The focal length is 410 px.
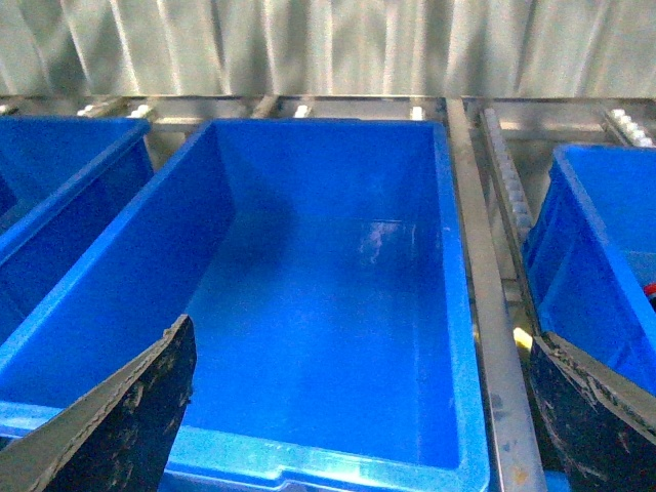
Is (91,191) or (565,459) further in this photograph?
(91,191)

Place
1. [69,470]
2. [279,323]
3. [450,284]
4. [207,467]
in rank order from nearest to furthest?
1. [69,470]
2. [207,467]
3. [450,284]
4. [279,323]

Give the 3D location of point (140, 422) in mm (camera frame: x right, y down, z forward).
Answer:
(-35, 33, 77)

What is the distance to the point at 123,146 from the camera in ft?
2.003

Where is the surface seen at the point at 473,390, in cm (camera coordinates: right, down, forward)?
(9.7, 9.3, 27.1)

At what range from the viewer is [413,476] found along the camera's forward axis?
0.707 feet

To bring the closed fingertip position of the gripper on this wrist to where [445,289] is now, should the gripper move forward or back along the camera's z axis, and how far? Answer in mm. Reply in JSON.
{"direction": "forward", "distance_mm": 262}

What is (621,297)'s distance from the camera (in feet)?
1.091

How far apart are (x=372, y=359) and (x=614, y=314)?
0.832ft

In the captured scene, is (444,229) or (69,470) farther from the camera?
(444,229)

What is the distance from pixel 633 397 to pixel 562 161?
0.527 metres

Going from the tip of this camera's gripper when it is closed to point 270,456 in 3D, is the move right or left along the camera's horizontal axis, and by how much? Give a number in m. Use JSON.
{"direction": "left", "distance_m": 0.041}

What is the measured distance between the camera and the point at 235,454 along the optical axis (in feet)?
0.752

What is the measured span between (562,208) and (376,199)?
29.1cm

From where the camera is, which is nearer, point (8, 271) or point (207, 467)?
point (207, 467)

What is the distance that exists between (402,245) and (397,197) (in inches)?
3.41

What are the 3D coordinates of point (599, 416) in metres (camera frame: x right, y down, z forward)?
(0.051, 0.031, 0.077)

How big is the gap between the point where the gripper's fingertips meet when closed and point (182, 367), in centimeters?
4.2

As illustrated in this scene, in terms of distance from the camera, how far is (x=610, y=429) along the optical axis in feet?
0.245

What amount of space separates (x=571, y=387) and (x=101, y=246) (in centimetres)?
43.1

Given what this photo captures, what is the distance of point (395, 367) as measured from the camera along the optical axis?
0.483 metres

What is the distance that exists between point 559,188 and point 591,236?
0.124 metres

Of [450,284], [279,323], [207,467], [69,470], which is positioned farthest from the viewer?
[279,323]

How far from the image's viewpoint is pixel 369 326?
1.754 ft

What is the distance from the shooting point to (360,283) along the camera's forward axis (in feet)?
1.961

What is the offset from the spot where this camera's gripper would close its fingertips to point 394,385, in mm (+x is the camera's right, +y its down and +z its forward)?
(67, 131, 362)

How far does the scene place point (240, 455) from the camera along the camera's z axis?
229mm
